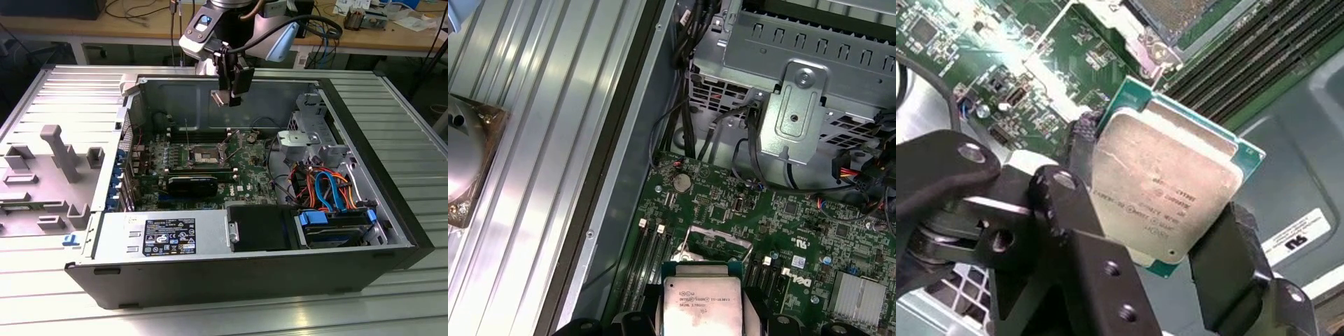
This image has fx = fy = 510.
### Let me know the depth of the surface at 1309,170. Reply in plain English.
The surface at 1309,170 appears at a camera distance of 239 millimeters.

### Tell me the distance from the viewpoint to the small flat square cpu at 1173,166. Reply in plain English.
From where the picture was taken, the small flat square cpu at 1173,166 is about 147 millimeters away.

### What's the z-distance of the surface at 1156,80 from the camera? Reply in plain English.
The surface at 1156,80 lies at roughly 275 millimeters from the camera.

### Figure out whether the surface at 1284,321 or the surface at 953,312 is nearer the camera. Reply in plain English.
Of the surface at 953,312 and the surface at 1284,321, the one in front from the camera's view is the surface at 1284,321.

### How much distance separates the camera from the surface at 1293,43? Reply in plain English.
The picture puts the surface at 1293,43 at a depth of 283 millimeters.

